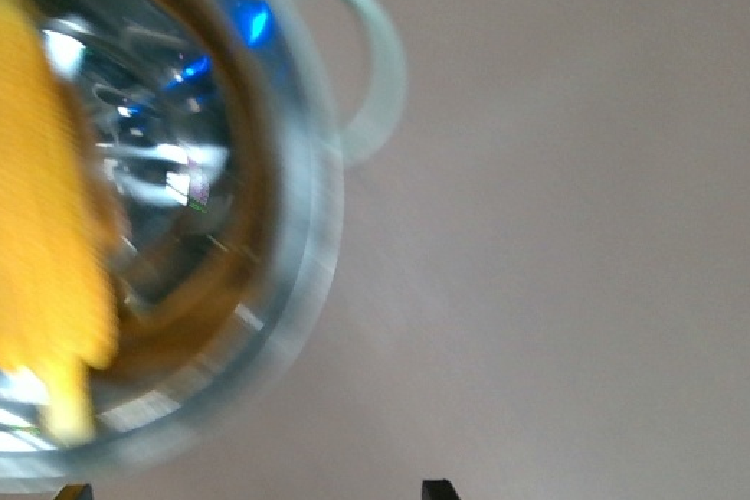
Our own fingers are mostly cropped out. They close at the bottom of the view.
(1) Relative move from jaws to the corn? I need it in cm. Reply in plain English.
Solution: Looks like 9.5 cm to the left, 6.5 cm up and 6.8 cm forward.
